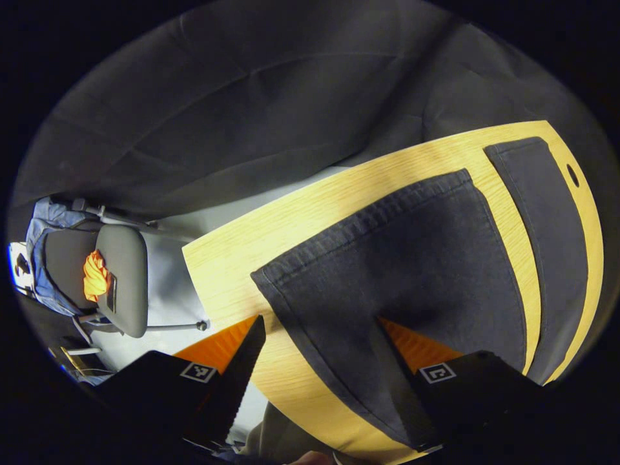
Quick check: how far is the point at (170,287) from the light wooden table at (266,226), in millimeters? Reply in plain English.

The real-world distance between the point at (170,287) and the light wooden table at (266,226) is approximately 1373 millimeters.

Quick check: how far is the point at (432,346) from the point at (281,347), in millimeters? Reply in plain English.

The real-world distance between the point at (432,346) and the point at (281,347) is approximately 113 millimeters.

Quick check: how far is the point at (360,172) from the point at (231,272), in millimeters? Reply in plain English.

The real-world distance between the point at (360,172) and the point at (231,272) is approximately 134 millimeters.

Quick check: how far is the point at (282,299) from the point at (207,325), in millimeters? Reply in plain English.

The real-world distance between the point at (282,299) and the point at (207,325) is approximately 1237 millimeters.

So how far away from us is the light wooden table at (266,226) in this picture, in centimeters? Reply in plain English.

Looking through the camera, the light wooden table at (266,226) is about 15.3 centimeters away.

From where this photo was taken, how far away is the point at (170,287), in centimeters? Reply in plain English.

The camera is separated from the point at (170,287) by 110.3 centimeters.

